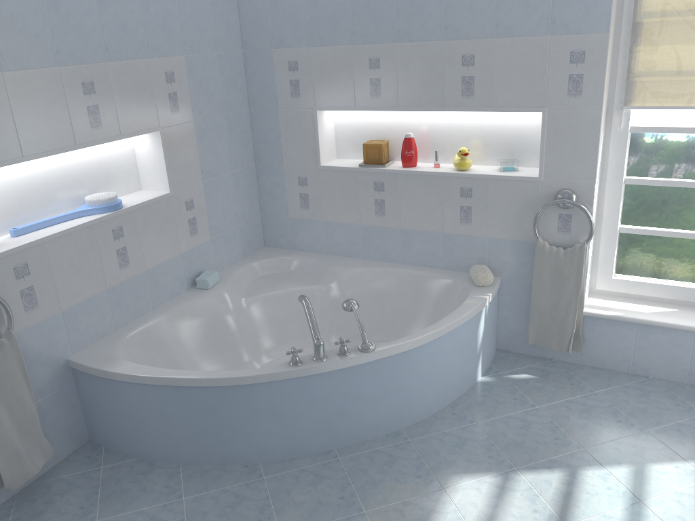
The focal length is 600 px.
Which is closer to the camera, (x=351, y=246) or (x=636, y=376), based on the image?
(x=636, y=376)

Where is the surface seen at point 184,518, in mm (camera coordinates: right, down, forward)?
(-636, 1006, 2344)

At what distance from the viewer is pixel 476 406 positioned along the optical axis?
9.61ft

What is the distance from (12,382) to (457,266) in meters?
2.22

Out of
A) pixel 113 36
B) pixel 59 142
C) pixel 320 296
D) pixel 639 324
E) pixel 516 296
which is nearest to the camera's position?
pixel 59 142

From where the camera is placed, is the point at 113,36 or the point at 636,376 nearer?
the point at 113,36

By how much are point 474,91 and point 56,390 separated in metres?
2.40

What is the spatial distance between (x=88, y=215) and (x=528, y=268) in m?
2.20

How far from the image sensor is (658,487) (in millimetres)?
2359

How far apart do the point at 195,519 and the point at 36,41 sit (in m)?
1.98

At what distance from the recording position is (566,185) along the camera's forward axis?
2.94m

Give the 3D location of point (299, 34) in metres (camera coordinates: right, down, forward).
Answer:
(-0.26, -1.25, 3.31)

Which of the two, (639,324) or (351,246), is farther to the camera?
(351,246)

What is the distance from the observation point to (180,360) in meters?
3.09

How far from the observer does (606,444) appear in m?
2.61

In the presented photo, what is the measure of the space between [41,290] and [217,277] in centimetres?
103

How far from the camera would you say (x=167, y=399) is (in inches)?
99.8

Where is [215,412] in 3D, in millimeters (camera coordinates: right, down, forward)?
(-554, 640, 2528)

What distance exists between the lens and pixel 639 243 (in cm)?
307

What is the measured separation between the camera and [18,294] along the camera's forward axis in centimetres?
243

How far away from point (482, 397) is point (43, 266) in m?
2.11

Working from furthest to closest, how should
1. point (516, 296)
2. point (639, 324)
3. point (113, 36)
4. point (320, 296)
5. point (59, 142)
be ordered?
point (320, 296) > point (516, 296) > point (639, 324) > point (113, 36) > point (59, 142)

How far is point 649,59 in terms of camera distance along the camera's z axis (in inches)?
108
